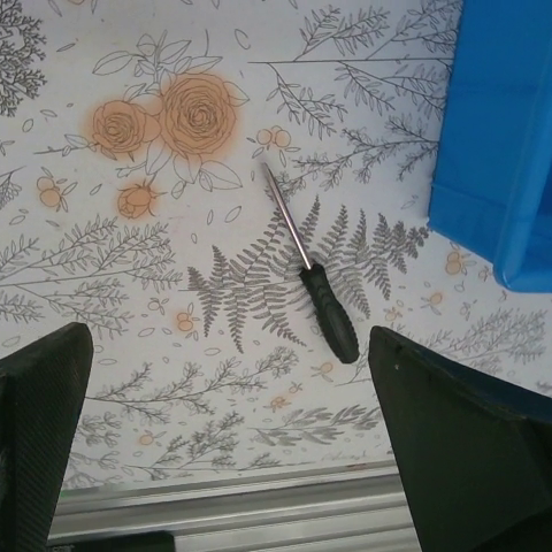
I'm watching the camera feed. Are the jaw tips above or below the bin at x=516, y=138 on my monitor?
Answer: below
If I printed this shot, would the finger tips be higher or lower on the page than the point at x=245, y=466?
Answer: higher
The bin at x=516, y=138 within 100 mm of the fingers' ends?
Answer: no
